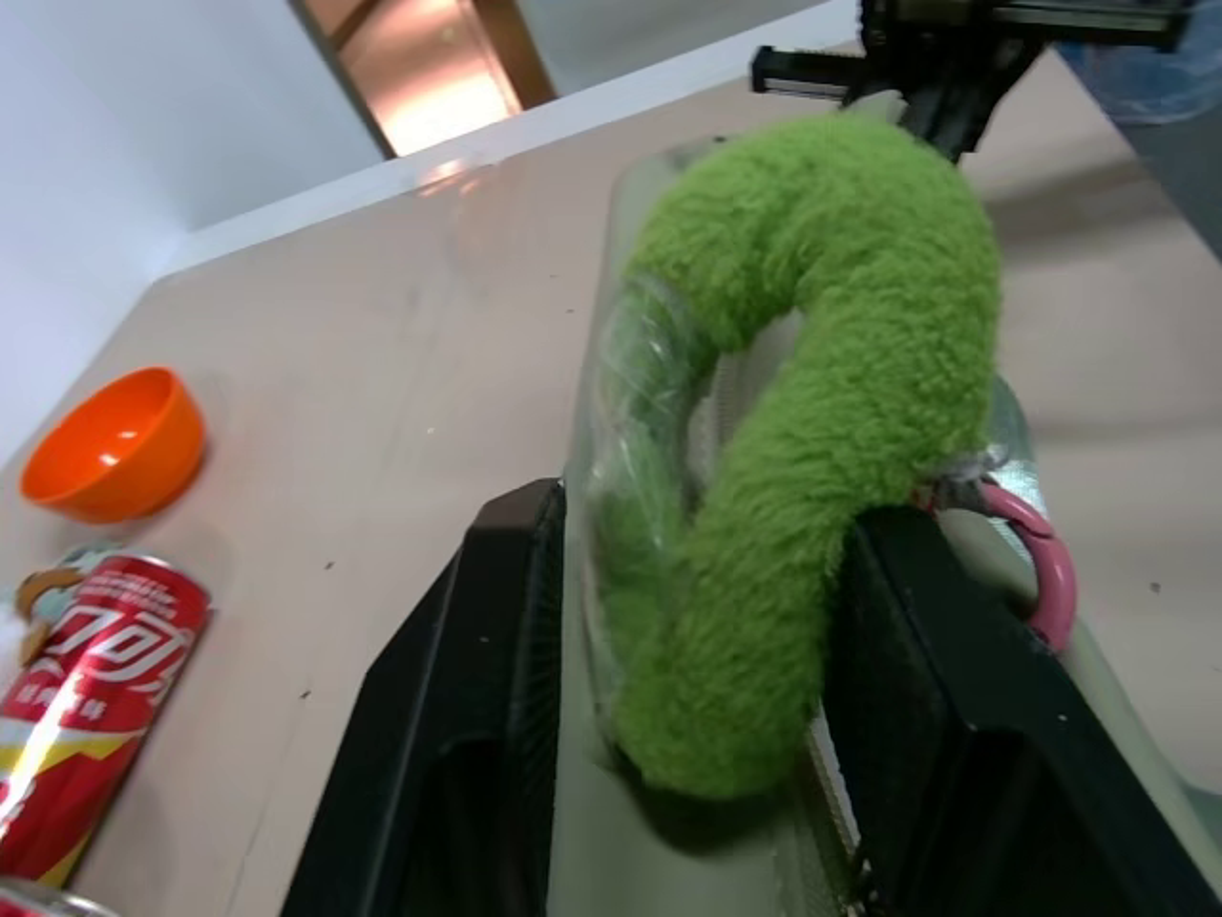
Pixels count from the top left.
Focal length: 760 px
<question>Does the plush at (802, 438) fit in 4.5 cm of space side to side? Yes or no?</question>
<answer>yes</answer>
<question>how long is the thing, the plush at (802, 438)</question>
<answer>7.1 cm</answer>
